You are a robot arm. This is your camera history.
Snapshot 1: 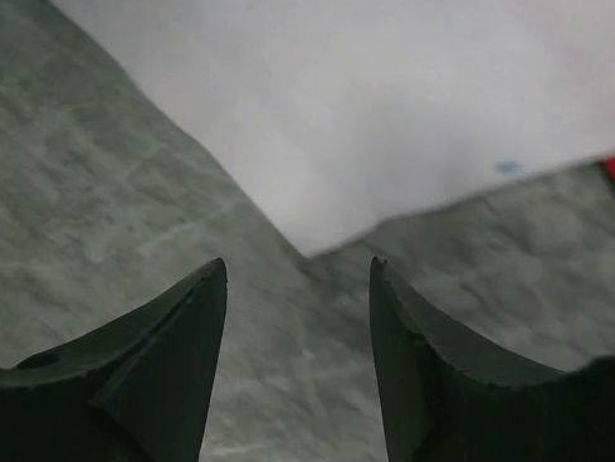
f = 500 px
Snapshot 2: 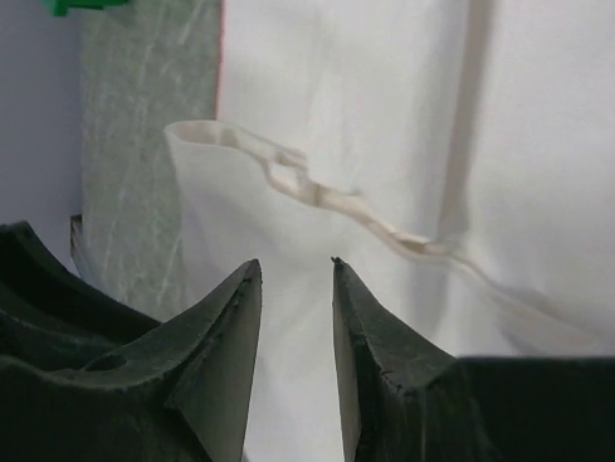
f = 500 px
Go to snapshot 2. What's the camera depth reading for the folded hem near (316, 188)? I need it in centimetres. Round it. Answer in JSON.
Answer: {"estimate_cm": 24}
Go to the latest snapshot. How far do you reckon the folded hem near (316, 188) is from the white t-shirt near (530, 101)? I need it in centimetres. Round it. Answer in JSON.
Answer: {"estimate_cm": 12}
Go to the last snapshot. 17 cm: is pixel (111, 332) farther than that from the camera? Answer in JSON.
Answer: {"estimate": true}
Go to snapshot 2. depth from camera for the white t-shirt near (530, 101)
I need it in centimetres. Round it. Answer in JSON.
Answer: {"estimate_cm": 15}
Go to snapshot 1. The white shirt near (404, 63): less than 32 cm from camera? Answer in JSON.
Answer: {"estimate": true}
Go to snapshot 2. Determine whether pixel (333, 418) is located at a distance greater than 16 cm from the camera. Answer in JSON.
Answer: {"estimate": true}
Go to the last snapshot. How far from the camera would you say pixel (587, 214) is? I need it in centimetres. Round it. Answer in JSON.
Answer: {"estimate_cm": 14}
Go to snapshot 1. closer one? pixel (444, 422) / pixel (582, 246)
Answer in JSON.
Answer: {"estimate": "pixel (444, 422)"}
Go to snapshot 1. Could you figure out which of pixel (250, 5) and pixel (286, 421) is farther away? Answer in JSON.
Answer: {"estimate": "pixel (286, 421)"}
